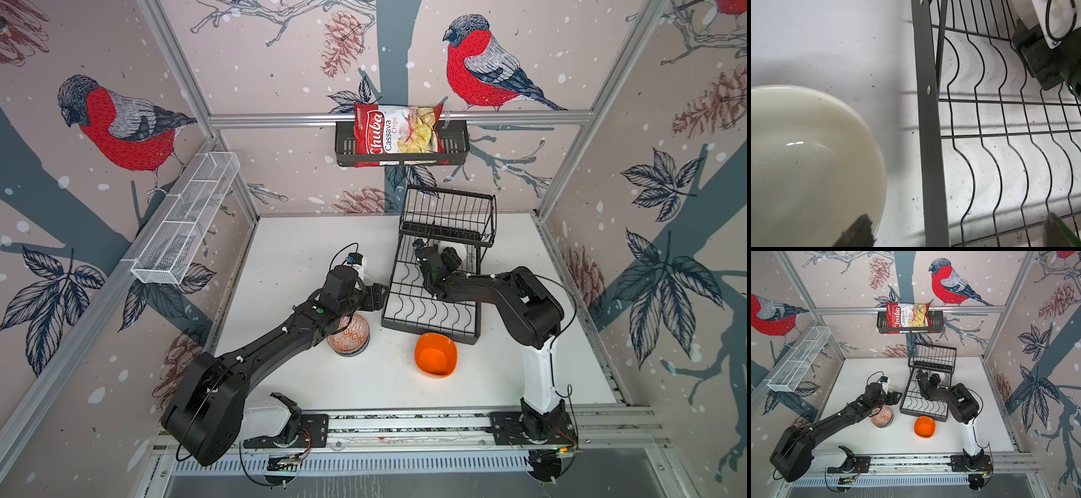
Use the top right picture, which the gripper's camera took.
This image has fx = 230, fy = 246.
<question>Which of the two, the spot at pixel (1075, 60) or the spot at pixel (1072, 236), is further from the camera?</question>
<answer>spot at pixel (1075, 60)</answer>
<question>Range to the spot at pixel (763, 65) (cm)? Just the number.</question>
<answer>23.0</answer>
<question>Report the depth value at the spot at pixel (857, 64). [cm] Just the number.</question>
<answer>25.3</answer>
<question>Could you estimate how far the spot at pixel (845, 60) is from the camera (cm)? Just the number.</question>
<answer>25.0</answer>
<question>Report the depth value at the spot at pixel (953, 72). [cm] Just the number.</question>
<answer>27.8</answer>
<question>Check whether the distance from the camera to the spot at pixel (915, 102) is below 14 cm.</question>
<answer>No.</answer>
